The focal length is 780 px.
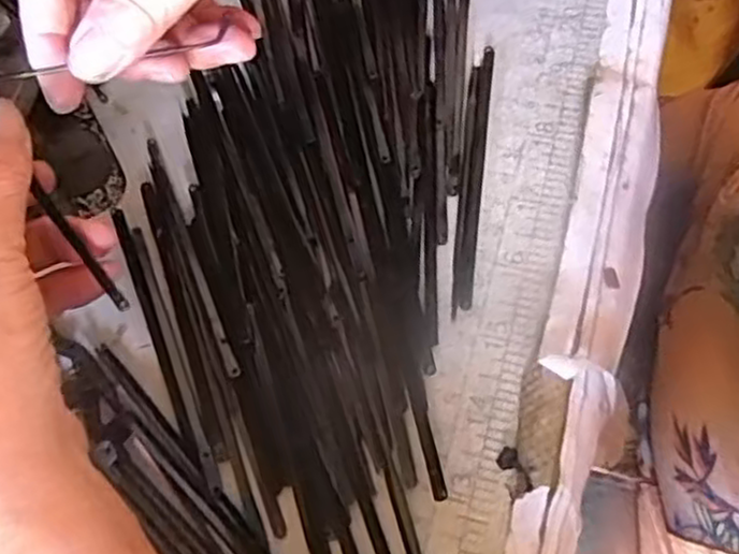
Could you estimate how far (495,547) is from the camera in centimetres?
23.4

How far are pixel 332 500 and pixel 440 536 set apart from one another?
0.035 meters

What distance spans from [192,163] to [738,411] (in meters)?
0.234

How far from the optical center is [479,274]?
0.263m

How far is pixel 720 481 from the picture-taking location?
31.1 cm

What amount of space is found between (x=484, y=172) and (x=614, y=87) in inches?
2.16

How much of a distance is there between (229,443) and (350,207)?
89 millimetres

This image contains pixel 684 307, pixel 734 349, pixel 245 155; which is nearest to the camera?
pixel 245 155

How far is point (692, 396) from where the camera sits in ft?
1.080

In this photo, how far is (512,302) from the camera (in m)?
0.259

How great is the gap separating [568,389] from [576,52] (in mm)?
127

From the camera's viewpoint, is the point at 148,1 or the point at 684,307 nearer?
the point at 148,1

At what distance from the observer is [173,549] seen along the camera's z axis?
0.243 m

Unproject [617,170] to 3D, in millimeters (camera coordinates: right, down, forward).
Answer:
(84, -36, 265)

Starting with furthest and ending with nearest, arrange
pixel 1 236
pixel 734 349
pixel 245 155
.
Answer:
pixel 734 349 > pixel 245 155 > pixel 1 236

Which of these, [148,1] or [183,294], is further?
[183,294]

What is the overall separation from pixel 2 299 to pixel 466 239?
0.147m

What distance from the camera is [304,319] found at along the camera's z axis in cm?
25.9

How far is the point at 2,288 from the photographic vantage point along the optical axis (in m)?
0.185

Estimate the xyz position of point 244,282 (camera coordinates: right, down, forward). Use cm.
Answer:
(-4.3, 0.2, 26.6)

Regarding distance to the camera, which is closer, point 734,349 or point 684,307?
point 734,349

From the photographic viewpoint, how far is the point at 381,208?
26.9 centimetres

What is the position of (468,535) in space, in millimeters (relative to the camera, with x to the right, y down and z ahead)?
(30, 78, 236)
